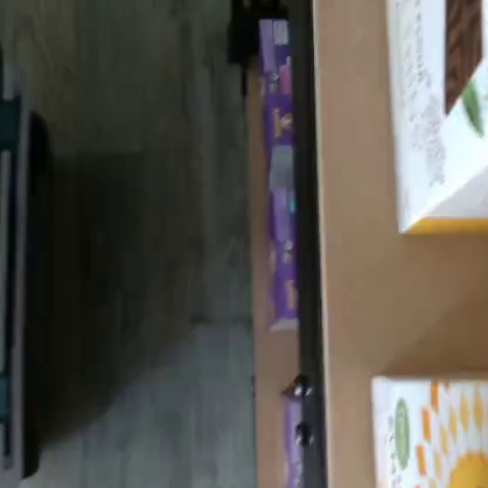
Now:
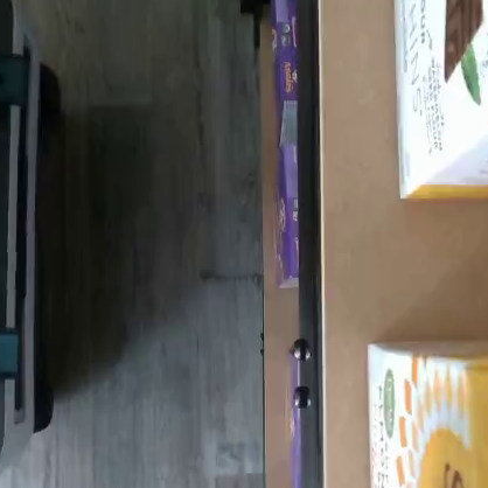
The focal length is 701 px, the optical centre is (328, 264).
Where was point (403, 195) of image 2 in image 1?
[402, 230]
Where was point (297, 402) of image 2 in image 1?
[297, 440]
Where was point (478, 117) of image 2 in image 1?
[480, 148]
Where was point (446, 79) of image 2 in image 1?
[446, 115]
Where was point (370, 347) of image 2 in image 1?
[375, 380]
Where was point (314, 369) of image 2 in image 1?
[316, 404]
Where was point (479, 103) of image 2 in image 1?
[481, 135]
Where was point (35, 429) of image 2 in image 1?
[23, 475]
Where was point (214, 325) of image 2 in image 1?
[204, 369]
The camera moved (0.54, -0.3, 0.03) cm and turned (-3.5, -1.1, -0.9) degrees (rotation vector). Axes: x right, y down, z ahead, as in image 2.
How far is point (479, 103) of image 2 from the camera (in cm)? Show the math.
In image 1: (481, 135)
Lens distortion: small
Without the rotation = (481, 135) rotated by (3.5, 1.1, 0.9) degrees = (500, 92)
Shift in x = 500 - 479 = 21 px
Pixels from centre = 500 - 328 = 172 px
Depth = (focal length × move right - pixels from centre × move ahead) / shift = (701 × 0.54 - 172 × 0.03) / 21 = (378.54 - 5.16) / 21 = 373.38 / 21 = 17.8 cm
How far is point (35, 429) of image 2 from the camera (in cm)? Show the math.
In image 1: (23, 475)
Lens distortion: small
Without the rotation = (23, 475) rotated by (3.5, 1.1, 0.9) degrees = (41, 423)
Shift in x = 41 - 35 = 6 px, too small to triangulate
Depth by eye ≈ 78.9 cm
